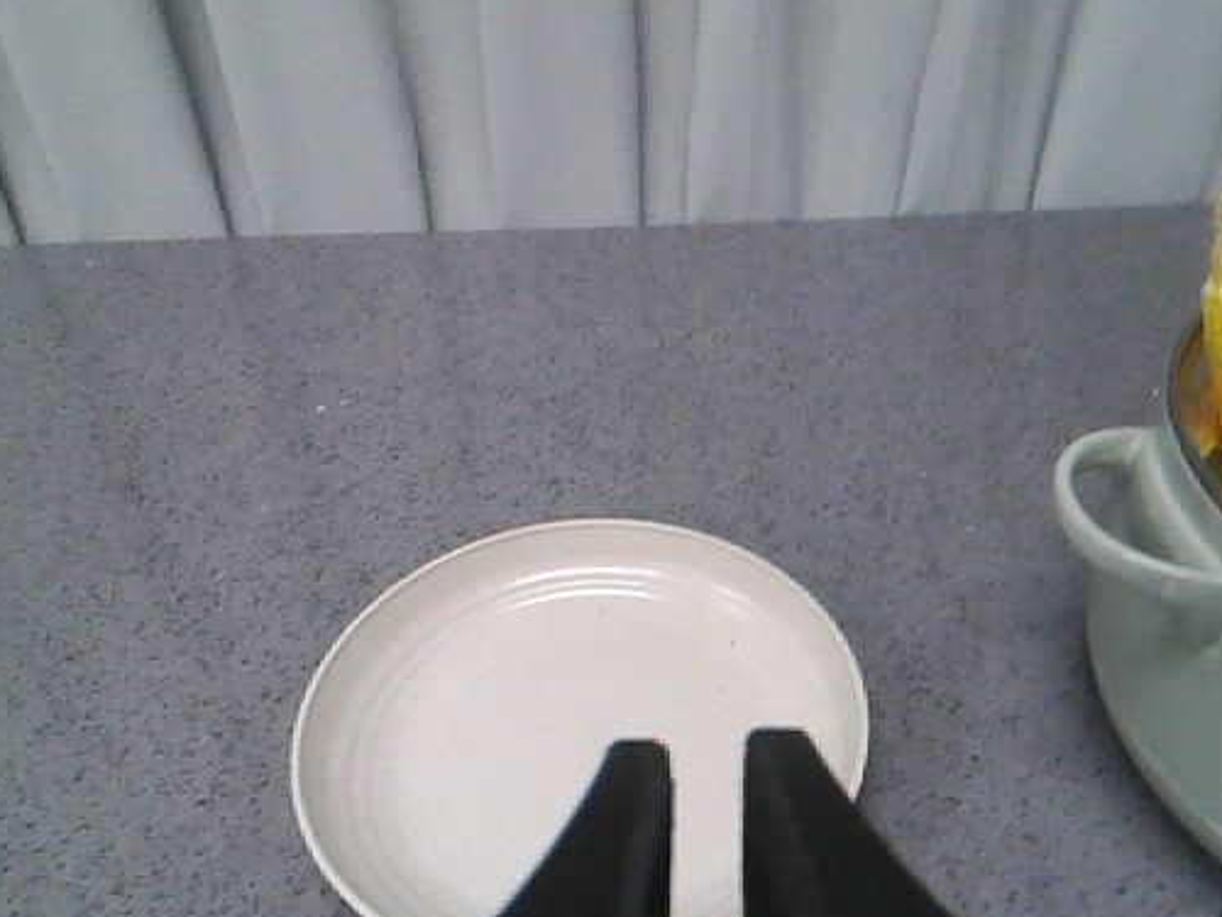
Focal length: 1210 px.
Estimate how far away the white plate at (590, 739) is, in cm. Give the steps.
Physical span ~ 19.3 cm
Opposite edges: (293, 743), (865, 737)
Apparent span = sqrt((865 - 293)**2 + (743 - 737)**2) = 572 px
Distance from the camera = focal length * physical span / apparent span = 1210 * 19.3 / 572 = 40.8 cm
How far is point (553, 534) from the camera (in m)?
0.491
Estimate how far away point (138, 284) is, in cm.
69.1
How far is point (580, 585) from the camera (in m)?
0.484
